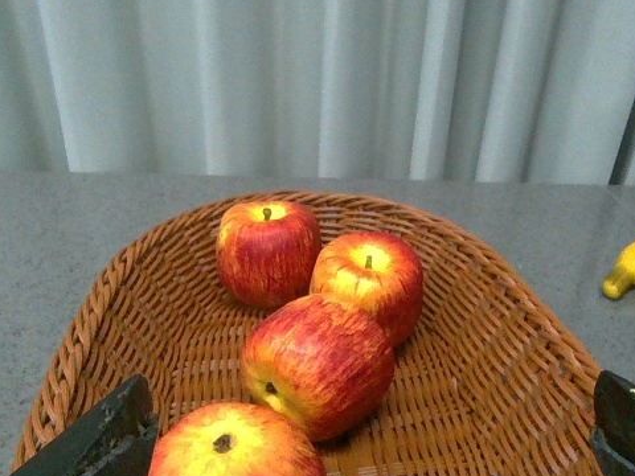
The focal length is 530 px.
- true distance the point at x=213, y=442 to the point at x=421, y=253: 22.6 centimeters
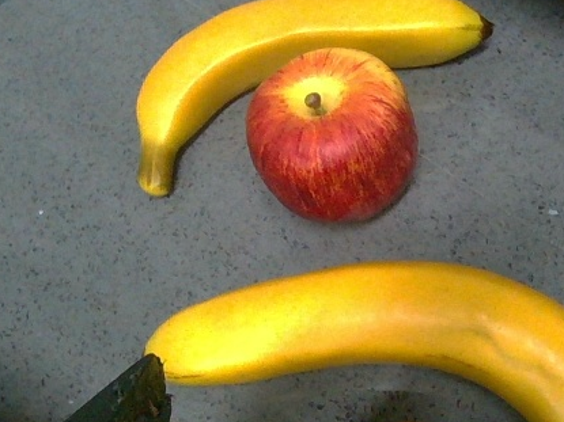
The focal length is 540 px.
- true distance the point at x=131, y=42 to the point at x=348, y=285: 24.8 centimeters
